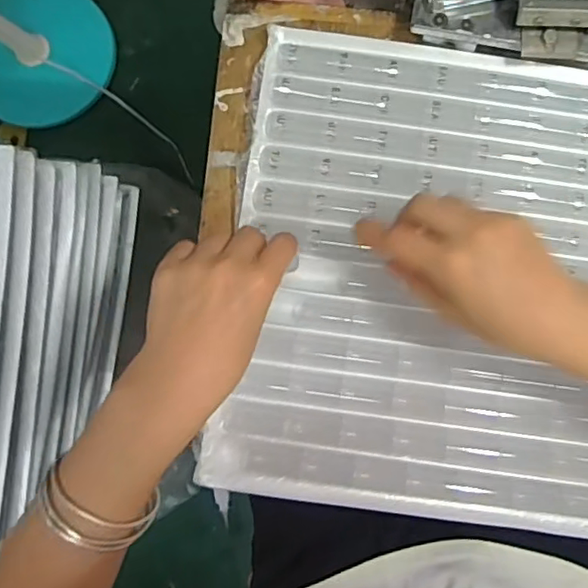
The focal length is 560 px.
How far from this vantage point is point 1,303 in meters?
0.56

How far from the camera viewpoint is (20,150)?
0.56m

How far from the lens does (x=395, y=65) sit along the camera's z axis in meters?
0.39

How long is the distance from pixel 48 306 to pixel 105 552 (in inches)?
13.67

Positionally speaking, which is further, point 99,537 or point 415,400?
point 415,400

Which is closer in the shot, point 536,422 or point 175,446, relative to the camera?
point 175,446

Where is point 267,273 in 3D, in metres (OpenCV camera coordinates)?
(-0.012, -0.014, 0.343)

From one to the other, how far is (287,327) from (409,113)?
0.592 feet

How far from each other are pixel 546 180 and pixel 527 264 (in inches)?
5.07

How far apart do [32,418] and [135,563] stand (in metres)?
0.60

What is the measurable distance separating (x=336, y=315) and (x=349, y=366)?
1.48 inches

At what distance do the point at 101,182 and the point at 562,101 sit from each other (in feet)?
1.75

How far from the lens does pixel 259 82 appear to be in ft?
1.38

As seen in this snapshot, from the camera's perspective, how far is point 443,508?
1.325 ft

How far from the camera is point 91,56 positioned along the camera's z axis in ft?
3.62

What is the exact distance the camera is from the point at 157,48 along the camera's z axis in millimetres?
1106

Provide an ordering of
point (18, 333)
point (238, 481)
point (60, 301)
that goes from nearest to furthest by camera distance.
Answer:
point (238, 481) < point (18, 333) < point (60, 301)

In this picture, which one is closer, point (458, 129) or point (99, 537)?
point (99, 537)

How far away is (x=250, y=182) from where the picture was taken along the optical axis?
424 millimetres

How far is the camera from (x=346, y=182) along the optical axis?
405mm

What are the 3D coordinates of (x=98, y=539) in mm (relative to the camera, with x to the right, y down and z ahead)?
(-96, 125, 335)

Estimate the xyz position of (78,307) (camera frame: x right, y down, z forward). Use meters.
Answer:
(-0.228, 0.009, 0.689)

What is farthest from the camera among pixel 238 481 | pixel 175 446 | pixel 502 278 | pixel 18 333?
pixel 18 333
